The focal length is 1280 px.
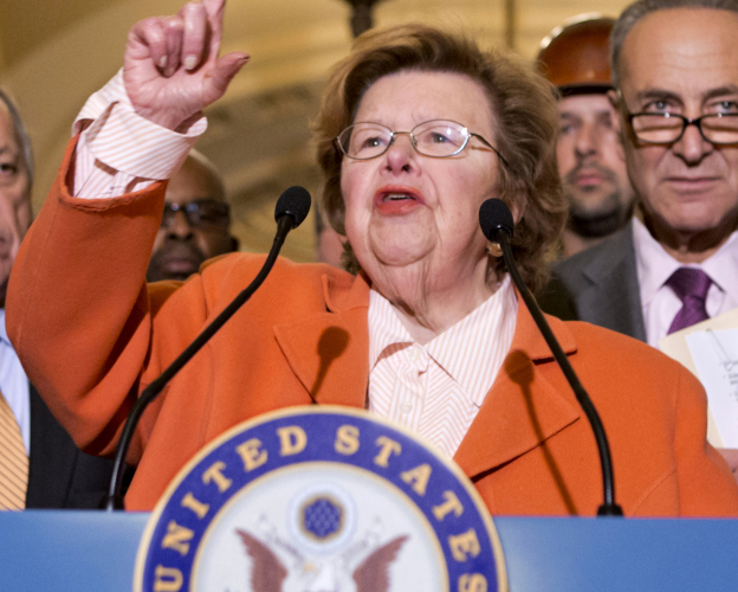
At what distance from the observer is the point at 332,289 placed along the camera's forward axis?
6.27 ft

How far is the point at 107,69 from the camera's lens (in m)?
11.4

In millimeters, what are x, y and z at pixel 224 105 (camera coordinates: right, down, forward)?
(-1440, -1885, 12735)

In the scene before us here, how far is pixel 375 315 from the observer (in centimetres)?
183

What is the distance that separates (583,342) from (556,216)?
1.23 feet

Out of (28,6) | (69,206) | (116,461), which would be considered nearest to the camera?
(116,461)

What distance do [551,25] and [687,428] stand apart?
36.1ft

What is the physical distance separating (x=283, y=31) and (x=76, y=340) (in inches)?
426

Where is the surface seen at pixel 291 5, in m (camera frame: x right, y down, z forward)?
(-0.71, -2.66, 11.76)

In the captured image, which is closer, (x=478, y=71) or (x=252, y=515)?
(x=252, y=515)

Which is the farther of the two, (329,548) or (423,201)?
(423,201)

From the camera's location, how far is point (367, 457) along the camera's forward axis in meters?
0.98

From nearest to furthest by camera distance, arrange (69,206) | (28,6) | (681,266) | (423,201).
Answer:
1. (69,206)
2. (423,201)
3. (681,266)
4. (28,6)

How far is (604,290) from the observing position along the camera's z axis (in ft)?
8.57

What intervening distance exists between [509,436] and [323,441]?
630 millimetres

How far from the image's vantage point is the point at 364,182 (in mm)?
1842

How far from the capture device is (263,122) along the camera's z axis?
44.6 feet

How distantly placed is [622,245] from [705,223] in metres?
0.23

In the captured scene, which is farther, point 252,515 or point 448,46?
point 448,46

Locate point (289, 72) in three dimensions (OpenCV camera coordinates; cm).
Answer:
(-78, -219, 1259)

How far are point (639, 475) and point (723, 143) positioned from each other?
1089mm

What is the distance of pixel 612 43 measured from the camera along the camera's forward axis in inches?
107

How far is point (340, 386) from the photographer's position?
1691 mm
